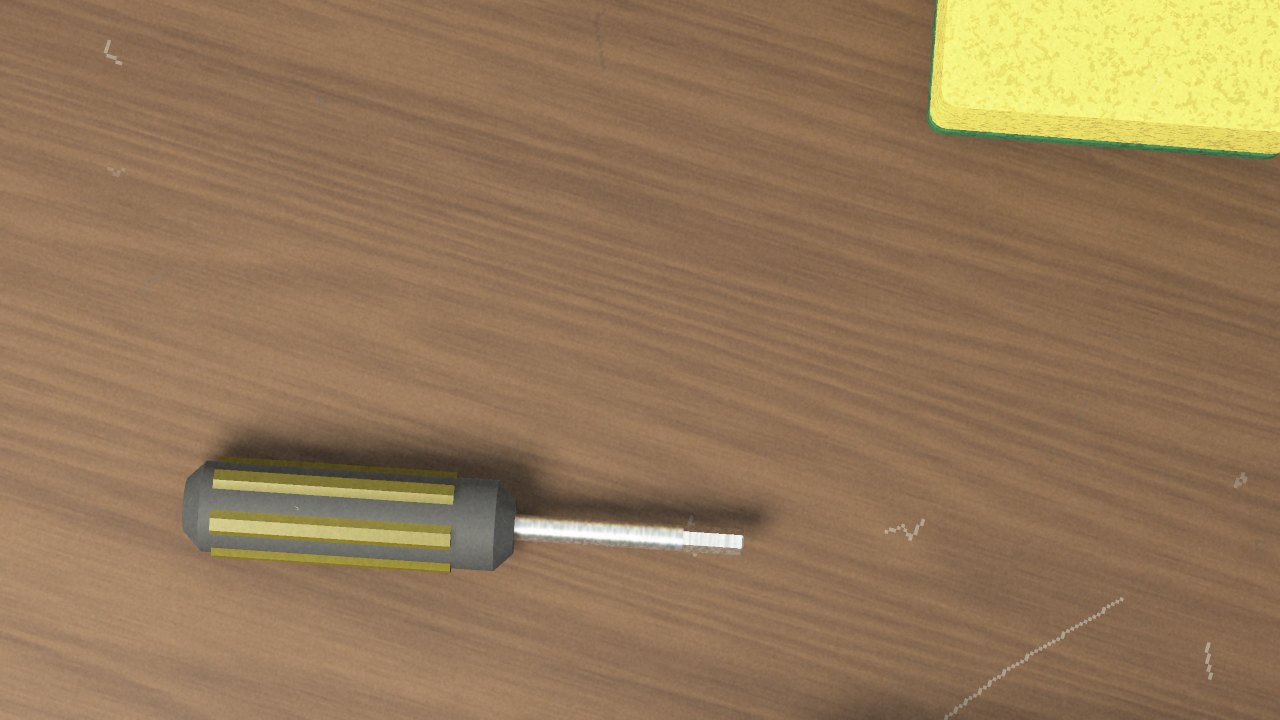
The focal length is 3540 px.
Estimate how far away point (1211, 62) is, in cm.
56.4
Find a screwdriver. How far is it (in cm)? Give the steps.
Position in the image: (393, 518)
Edge pixels: (183, 504), (743, 542)
Apparent size = √((743 − 183)² + (542 − 504)²) = 561 px
Real size ≈ 9.2 cm
Depth = focal length × real size / apparent size = 3540 × 9.2 / 561 = 58.1 cm
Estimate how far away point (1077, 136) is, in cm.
58.6
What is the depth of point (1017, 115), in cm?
56.9
